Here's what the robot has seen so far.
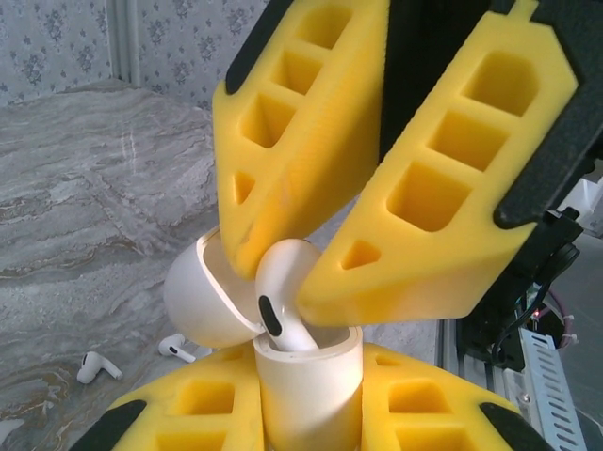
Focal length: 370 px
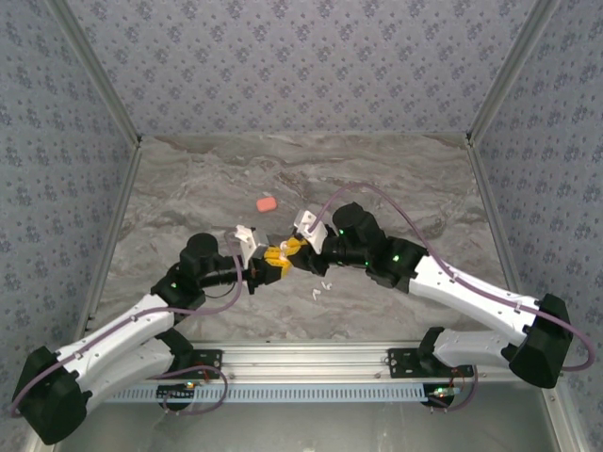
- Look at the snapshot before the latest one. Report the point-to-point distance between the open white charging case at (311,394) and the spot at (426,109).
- Approx. 53mm
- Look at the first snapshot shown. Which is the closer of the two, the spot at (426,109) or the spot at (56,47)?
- The spot at (426,109)
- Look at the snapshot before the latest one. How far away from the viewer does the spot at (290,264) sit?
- Approx. 69mm
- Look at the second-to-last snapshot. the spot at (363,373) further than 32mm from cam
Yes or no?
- Yes
